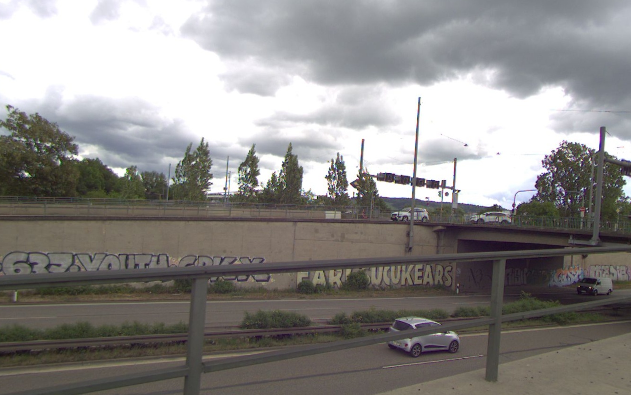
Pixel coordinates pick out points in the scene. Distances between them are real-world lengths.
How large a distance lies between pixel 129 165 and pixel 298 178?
57.6 ft

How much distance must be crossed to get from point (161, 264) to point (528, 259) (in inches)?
1749

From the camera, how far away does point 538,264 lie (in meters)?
58.4

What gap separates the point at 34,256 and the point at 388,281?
1156 inches

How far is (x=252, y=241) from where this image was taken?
36.8 meters

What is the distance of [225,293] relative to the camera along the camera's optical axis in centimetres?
3287

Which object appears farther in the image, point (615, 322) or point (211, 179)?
point (211, 179)

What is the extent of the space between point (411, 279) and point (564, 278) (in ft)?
96.8

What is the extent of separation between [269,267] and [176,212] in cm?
884

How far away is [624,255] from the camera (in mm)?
74827

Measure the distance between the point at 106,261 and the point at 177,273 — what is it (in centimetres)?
483

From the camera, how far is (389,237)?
44627mm

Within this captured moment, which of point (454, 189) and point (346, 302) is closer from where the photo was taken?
point (346, 302)

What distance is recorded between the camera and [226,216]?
35594 millimetres

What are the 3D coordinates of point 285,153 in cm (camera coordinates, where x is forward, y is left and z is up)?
(5830, 382, 530)

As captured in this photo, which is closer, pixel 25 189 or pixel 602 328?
pixel 602 328

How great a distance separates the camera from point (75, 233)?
30.0 metres

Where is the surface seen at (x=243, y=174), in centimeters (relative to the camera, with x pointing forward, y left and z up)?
(4822, 747, 224)

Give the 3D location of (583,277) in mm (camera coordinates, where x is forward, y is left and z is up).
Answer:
(55376, -31748, -9147)

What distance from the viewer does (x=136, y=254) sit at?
105ft

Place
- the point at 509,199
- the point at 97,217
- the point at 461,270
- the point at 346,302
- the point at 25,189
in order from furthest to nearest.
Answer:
the point at 509,199
the point at 461,270
the point at 25,189
the point at 346,302
the point at 97,217

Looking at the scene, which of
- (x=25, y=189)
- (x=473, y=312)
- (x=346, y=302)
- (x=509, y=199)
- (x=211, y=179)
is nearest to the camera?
(x=473, y=312)

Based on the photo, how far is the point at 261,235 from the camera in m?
37.2
